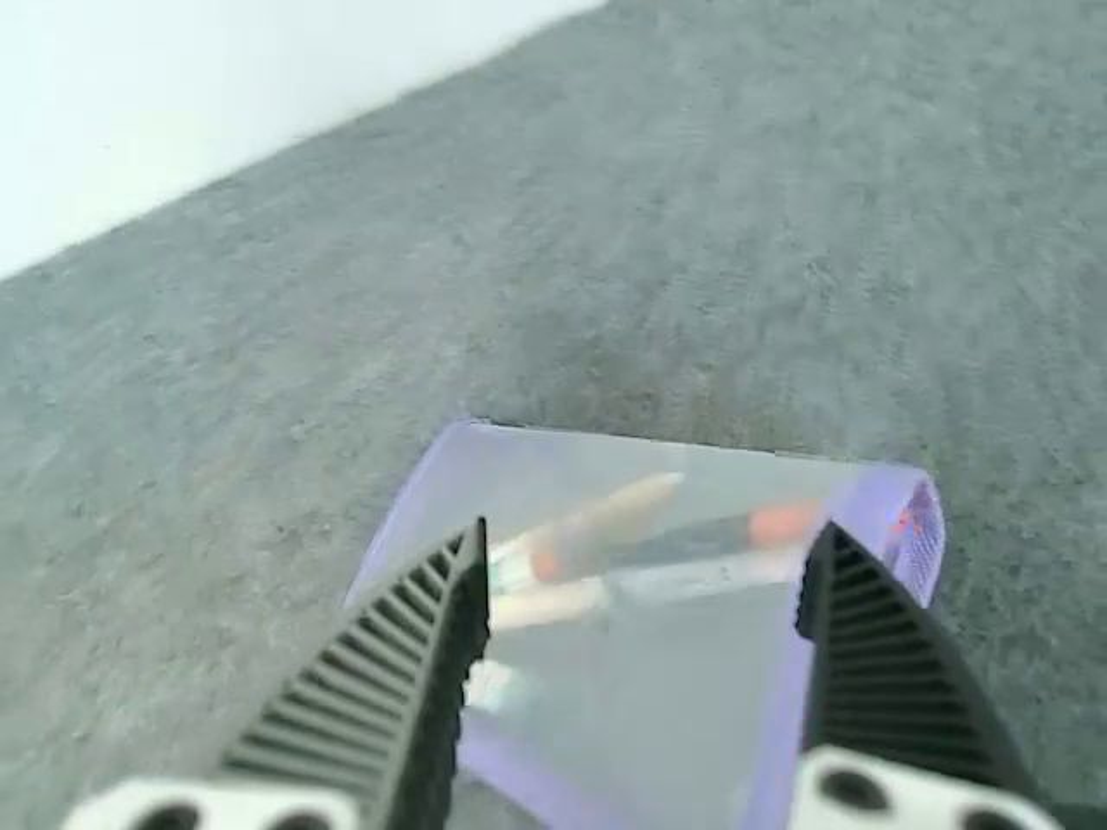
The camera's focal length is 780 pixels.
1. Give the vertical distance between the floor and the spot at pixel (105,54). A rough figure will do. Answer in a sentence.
Measured up from the floor, the spot at pixel (105,54) is at 90 mm.
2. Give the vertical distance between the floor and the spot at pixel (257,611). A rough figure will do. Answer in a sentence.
The spot at pixel (257,611) is 0 mm above the floor.
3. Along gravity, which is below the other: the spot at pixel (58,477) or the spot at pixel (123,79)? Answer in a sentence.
Of the spot at pixel (58,477) and the spot at pixel (123,79), the spot at pixel (58,477) is lower.
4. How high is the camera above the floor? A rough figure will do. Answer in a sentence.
The lens's height over the floor is 342 mm.
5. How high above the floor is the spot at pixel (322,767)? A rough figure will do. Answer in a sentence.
The spot at pixel (322,767) is 255 mm above the floor.
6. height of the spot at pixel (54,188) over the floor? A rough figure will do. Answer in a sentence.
Relative to the floor, the height of the spot at pixel (54,188) is 36 mm.
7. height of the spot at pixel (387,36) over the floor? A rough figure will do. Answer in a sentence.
Measured up from the floor, the spot at pixel (387,36) is at 38 mm.
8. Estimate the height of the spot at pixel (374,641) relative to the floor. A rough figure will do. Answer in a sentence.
The spot at pixel (374,641) is 240 mm above the floor.
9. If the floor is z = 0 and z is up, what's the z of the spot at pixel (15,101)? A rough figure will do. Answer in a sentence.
Measured up from the floor, the spot at pixel (15,101) is at 87 mm.
